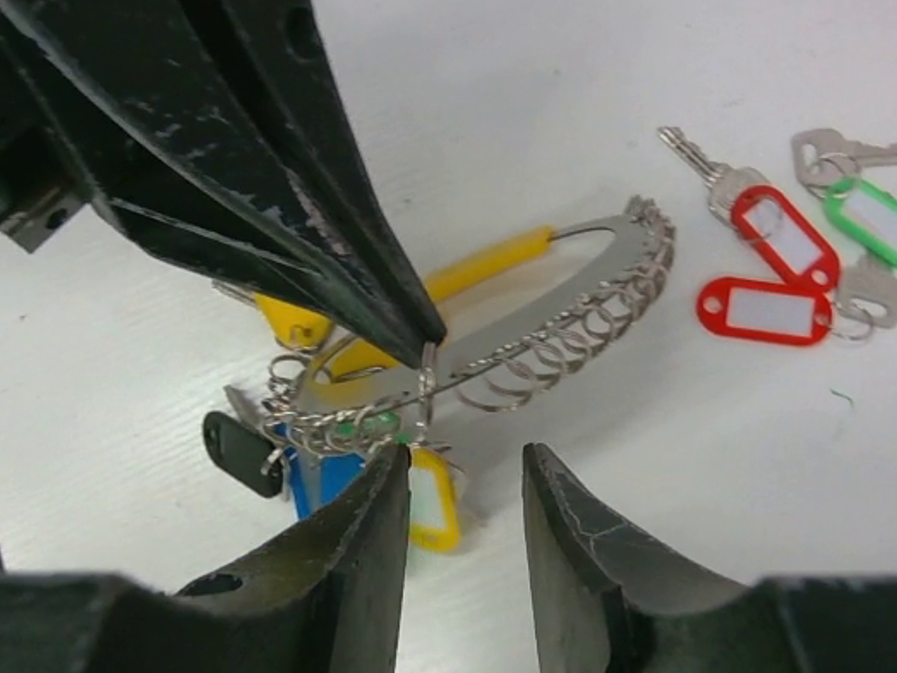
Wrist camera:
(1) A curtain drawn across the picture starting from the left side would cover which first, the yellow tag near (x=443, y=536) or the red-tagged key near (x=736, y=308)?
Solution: the yellow tag
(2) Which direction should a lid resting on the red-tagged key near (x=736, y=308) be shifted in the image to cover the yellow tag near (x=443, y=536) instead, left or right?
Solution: left
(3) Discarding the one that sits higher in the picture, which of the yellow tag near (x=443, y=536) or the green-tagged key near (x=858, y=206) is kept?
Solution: the yellow tag
